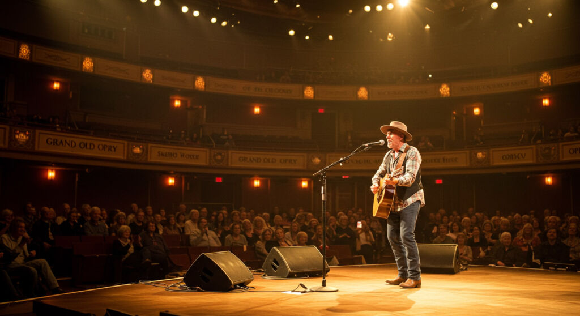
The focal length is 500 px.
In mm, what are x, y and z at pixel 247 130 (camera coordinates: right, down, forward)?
(-1692, -1087, 19609)

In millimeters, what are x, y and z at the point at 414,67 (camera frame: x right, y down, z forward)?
(5059, -3660, 20078)

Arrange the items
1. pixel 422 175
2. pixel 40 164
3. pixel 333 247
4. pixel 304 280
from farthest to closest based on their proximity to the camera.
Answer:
1. pixel 422 175
2. pixel 40 164
3. pixel 333 247
4. pixel 304 280

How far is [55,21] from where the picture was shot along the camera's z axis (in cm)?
1664

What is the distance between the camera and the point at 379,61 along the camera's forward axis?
20.6 metres

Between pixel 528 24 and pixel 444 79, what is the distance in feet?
11.9

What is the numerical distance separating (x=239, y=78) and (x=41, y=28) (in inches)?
270

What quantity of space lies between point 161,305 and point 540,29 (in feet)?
62.6

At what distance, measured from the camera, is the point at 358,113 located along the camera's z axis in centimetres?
2058

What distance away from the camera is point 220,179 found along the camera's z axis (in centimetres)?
1827

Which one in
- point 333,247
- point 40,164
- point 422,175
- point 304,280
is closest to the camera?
point 304,280

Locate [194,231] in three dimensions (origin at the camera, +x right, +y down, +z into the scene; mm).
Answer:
(-1813, 1393, 9414)

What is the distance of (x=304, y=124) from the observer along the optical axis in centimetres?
2031

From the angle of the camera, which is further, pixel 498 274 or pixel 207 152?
pixel 207 152

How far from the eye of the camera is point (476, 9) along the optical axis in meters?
16.5

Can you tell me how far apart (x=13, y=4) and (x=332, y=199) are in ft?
42.6

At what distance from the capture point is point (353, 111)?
20547 millimetres

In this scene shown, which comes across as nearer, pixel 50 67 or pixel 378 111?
pixel 50 67

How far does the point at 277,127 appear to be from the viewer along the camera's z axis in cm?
2002

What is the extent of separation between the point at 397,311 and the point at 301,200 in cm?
1600

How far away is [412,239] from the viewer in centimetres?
430

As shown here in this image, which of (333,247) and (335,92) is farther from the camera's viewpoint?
(335,92)

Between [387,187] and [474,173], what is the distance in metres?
13.3
